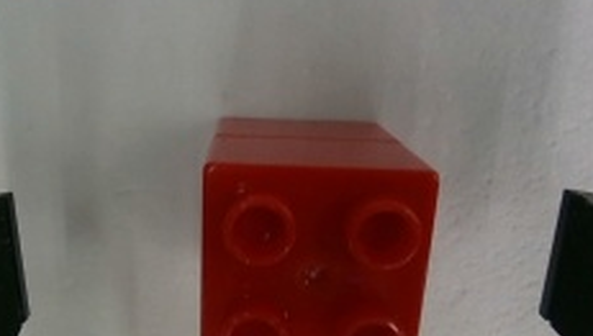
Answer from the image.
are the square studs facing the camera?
Facing it, but they're round.

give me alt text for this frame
Red studded toy brick between two dark gripper fingers on a pale background.

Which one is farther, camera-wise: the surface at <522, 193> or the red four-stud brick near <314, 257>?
surface at <522, 193>

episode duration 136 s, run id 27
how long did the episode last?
The episode lasted 136 s.

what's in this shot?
A red toy brick with hollow round studs facing the camera, against a pale grey surface, with dark gripper fingers at both side edges.

